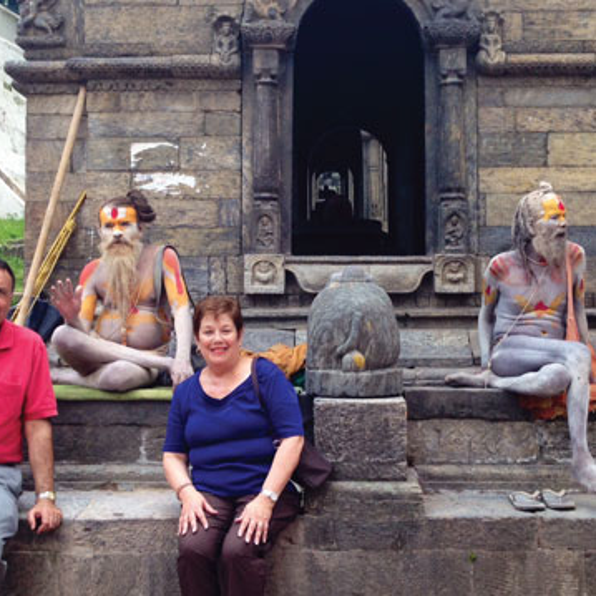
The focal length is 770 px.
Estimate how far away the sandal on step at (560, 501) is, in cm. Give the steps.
Endpoints: (541, 498), (574, 501)
Physical size ≈ 16.5 cm
Size in the image = √((574 - 541)² + (501 - 498)²) = 33 px
Depth = focal length × physical size / size in the image = 770 × 16.5 / 33 = 385.0 cm
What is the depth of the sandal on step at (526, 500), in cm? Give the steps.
Endpoints: (509, 501), (543, 502)
Physical size ≈ 17.1 cm
Size in the image = √((543 - 509)² + (502 - 501)²) = 34 px
Depth = focal length × physical size / size in the image = 770 × 17.1 / 34 = 387.3 cm
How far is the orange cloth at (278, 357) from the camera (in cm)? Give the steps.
Endpoints: (245, 352), (307, 350)
Physical size ≈ 36.6 cm
Size in the image = √((307 - 245)² + (352 - 350)²) = 62 px
Depth = focal length × physical size / size in the image = 770 × 36.6 / 62 = 454.5 cm
